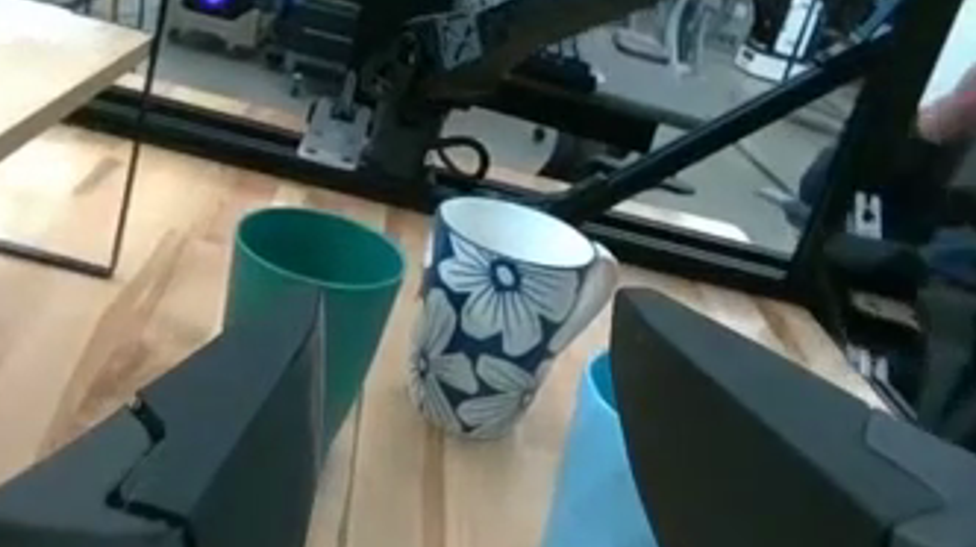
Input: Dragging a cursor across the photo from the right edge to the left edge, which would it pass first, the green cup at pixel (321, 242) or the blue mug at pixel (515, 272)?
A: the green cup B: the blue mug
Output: B
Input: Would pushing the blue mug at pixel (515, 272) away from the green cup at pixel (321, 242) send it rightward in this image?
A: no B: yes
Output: B
